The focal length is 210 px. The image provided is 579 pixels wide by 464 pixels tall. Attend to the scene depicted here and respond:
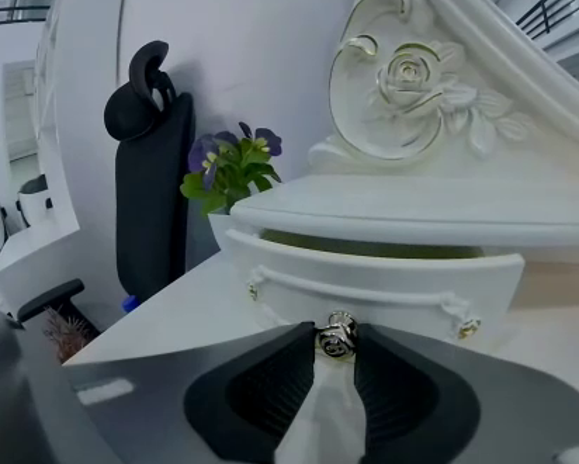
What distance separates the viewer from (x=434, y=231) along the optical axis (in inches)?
3.24

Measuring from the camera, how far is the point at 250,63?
0.324 metres

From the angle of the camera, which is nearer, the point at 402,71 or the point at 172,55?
the point at 402,71

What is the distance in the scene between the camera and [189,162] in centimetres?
22.8

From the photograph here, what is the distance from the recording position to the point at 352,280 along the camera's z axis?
105 mm

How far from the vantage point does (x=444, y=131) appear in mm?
155

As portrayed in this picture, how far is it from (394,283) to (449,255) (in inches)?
1.32

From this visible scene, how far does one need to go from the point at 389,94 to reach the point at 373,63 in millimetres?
42

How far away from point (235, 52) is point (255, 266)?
1.351ft

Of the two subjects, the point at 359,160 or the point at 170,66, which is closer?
the point at 359,160

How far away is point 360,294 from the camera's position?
0.340 ft

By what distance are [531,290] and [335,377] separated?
0.647ft

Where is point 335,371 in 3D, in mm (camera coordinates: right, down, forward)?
(27, 96, 129)

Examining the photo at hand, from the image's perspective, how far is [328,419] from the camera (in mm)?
95

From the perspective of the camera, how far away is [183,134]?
11.93 inches

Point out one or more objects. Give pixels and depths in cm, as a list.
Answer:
- drawer [385,279]: 9.6 cm

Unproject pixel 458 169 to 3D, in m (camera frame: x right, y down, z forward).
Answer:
(0.163, -0.062, 0.161)

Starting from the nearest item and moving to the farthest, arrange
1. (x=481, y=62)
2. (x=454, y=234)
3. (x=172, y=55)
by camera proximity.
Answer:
(x=454, y=234) → (x=481, y=62) → (x=172, y=55)
